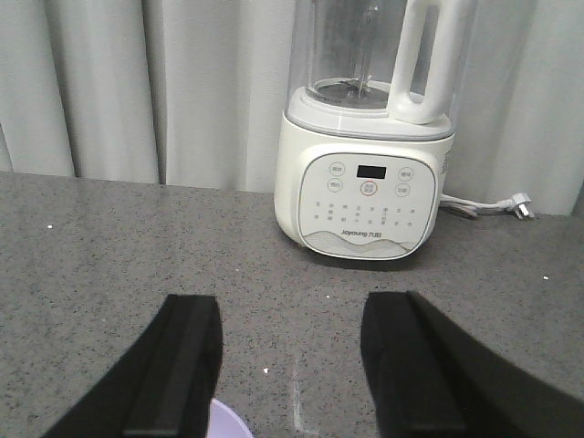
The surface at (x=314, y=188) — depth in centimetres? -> The depth of the surface at (x=314, y=188) is 49.6cm.
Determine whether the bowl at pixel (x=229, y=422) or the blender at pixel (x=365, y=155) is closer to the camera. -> Between the bowl at pixel (x=229, y=422) and the blender at pixel (x=365, y=155), the one more in the foreground is the bowl.
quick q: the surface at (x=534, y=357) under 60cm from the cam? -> Yes
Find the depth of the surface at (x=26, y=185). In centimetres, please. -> In this image, the depth of the surface at (x=26, y=185) is roughly 68.1cm.
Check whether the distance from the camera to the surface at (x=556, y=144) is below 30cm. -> No
